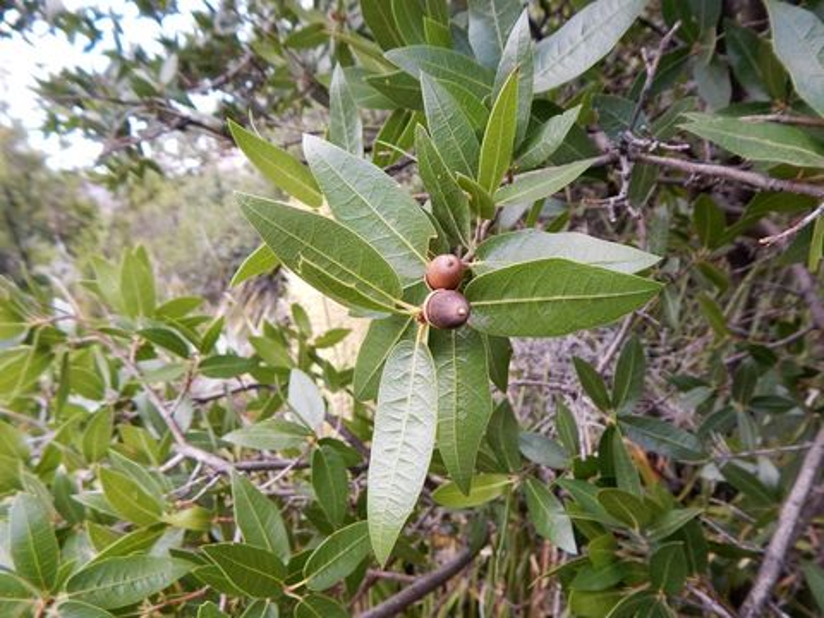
Not the length, the width: how wide is the green leaf @ column 400, row 442 in inches?
Answer: 0.8 inches
Give me the depth of the green leaf @ column 400, row 442.
A) 36.0 inches
B) 21.6 inches
C) 7.8 inches
D) 13.0 inches
Answer: D)
Estimate how far from the lens the pair of acorn @ column 445, row 292 is.
A) 13.3 inches
B) 4.5 inches
C) 6.4 inches
D) 9.2 inches
Answer: A)
Pick the larger object: the green leaf @ column 400, row 442 or the pair of acorn @ column 445, row 292.
A) the green leaf
B) the pair of acorn
Answer: A)
